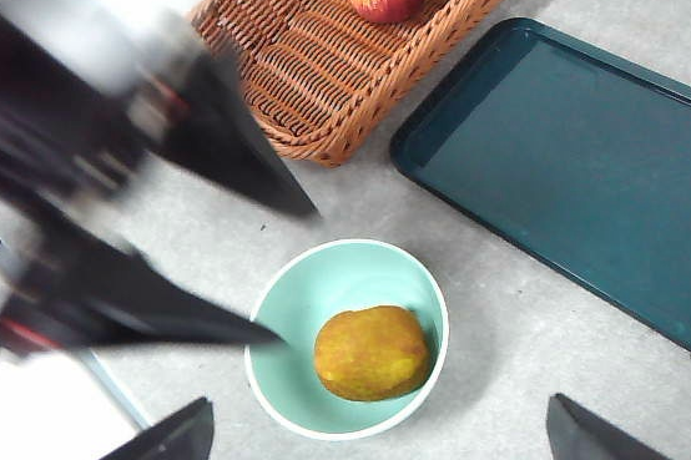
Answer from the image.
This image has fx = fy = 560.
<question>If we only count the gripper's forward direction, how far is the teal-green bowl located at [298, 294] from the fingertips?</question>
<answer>about 9.0 inches</answer>
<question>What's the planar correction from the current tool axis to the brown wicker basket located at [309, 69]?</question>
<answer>2.3 inches to the left and 2.6 inches up</answer>
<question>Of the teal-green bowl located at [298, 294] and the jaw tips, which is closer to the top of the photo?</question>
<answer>the teal-green bowl located at [298, 294]</answer>
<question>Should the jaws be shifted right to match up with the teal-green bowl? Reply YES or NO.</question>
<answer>NO</answer>
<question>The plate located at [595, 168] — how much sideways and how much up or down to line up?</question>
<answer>5.8 inches to the right and 0.1 inches up</answer>
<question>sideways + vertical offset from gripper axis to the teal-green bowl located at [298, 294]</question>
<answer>2.1 inches to the left and 2.7 inches down</answer>
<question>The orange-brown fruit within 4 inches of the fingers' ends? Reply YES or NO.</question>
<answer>NO</answer>
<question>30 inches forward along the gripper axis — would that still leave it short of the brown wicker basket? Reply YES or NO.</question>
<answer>NO</answer>
